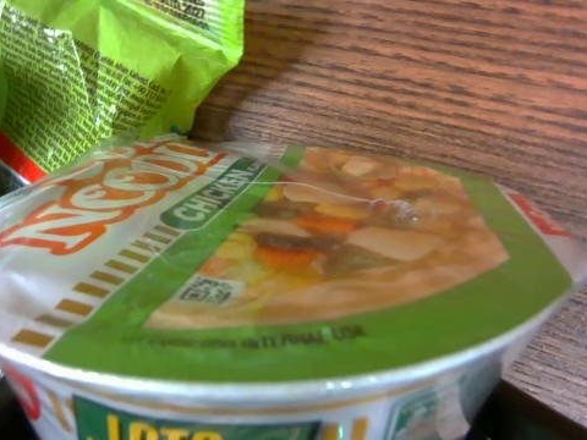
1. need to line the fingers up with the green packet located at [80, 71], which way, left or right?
My answer: left.
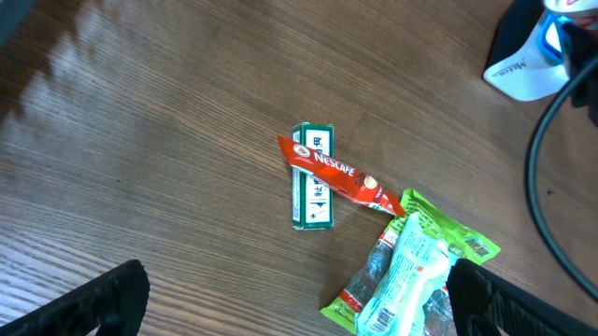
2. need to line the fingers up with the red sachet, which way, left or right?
My answer: right.
